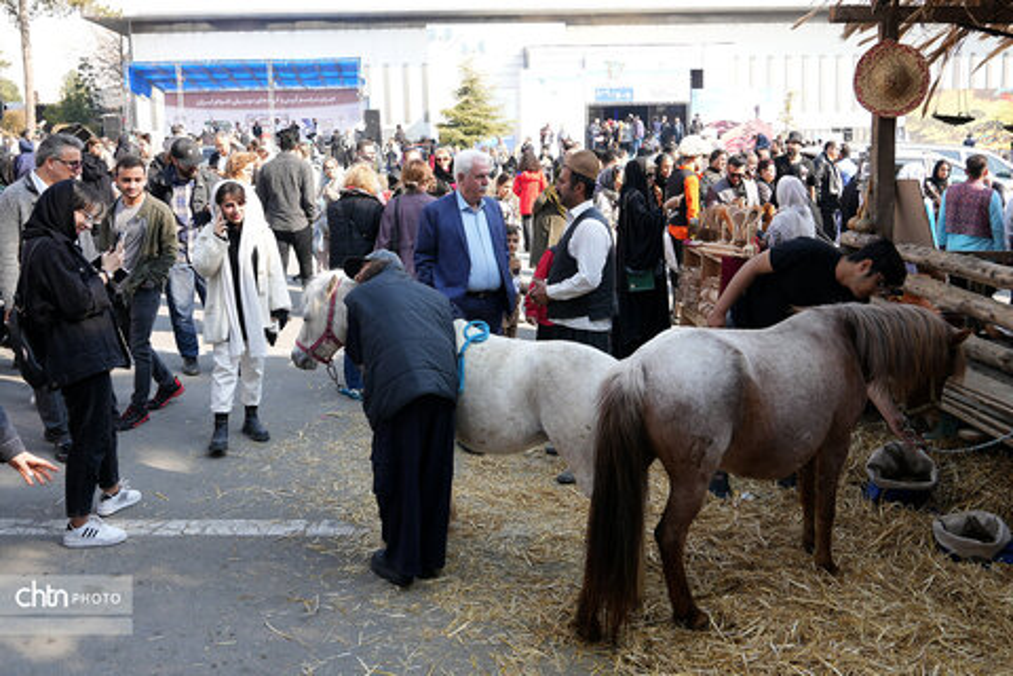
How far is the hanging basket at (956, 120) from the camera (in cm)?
868.8
